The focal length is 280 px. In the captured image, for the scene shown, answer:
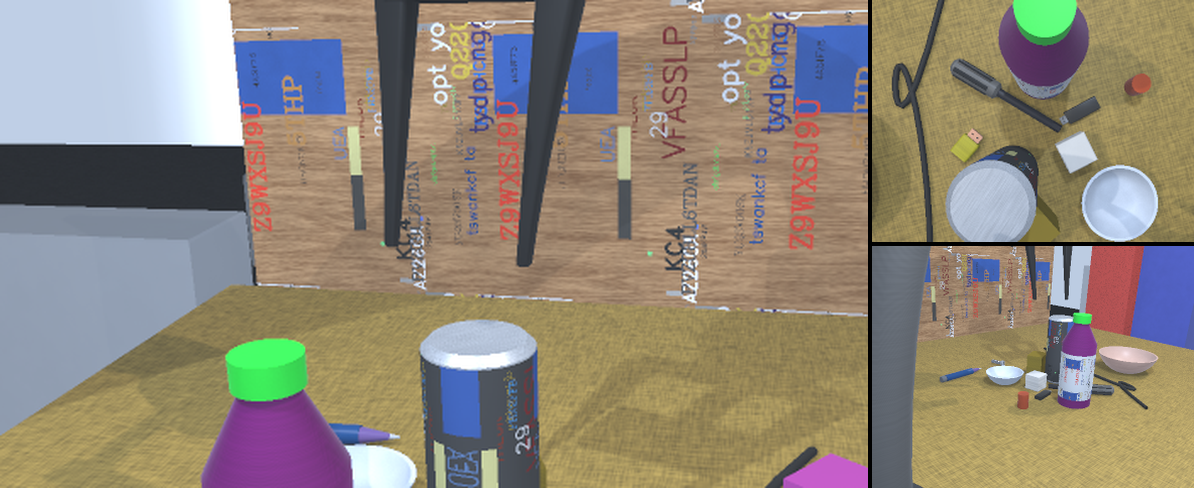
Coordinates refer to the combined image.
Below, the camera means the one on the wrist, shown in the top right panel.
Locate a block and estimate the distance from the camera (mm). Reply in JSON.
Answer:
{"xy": [1037, 232], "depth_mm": 244}

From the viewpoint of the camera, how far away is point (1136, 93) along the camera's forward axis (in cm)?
26.8

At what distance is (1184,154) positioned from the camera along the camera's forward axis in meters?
0.285

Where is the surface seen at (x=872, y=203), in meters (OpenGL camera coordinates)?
(-0.168, -0.088, -0.295)

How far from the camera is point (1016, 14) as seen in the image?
13.5cm

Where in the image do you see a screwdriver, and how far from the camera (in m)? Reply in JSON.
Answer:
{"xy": [995, 90], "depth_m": 0.275}

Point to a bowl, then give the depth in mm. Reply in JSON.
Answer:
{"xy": [1120, 203], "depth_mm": 283}

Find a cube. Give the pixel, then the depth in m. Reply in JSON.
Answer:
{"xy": [1076, 151], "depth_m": 0.260}

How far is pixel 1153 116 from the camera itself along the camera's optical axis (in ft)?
0.942

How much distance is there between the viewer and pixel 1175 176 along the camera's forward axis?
0.285m

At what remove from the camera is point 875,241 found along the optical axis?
0.965ft

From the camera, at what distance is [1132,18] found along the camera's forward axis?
0.290 metres

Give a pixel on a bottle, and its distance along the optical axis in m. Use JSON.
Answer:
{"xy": [1044, 25], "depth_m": 0.134}

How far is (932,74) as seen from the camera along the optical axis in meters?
0.296

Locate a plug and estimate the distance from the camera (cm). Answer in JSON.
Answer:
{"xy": [967, 145], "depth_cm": 28.3}
